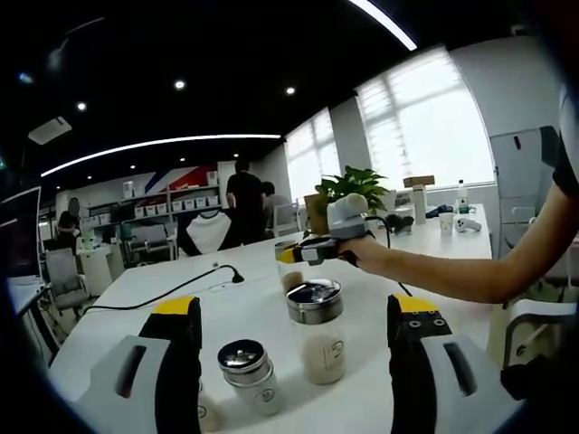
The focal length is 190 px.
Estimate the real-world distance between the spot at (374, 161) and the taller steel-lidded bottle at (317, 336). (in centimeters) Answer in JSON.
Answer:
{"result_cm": 276}
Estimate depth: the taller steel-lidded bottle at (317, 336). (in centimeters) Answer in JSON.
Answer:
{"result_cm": 15}
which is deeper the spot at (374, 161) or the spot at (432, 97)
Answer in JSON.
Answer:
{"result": "spot at (374, 161)"}
